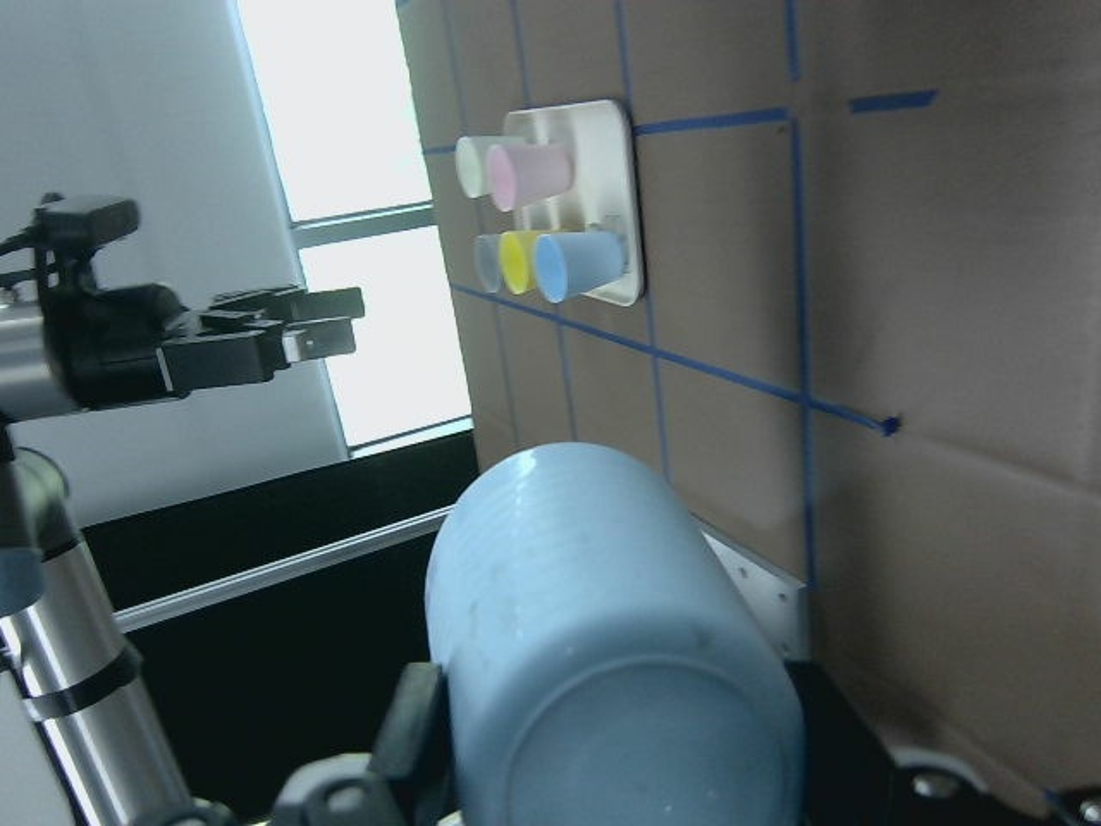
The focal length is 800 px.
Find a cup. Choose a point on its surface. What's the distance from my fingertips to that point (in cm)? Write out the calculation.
Where the fingertips would meet: pixel (614, 707), depth ≈ 16.0 cm
Cup: pixel (528, 172), depth ≈ 93.1 cm
Forward = object depth − fingertip depth = 93.1 − 16.0 = 77.1 cm
Right of the fingertips ≈ -4.8 cm
Down from the fingertips ≈ -33.5 cm
Total distance = √(forward² + right² + down²) = √(77.1² + (-4.8)² + (-33.5)²) = 84.2 cm
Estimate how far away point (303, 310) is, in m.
0.540
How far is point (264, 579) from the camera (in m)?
1.480
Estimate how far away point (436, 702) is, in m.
0.138
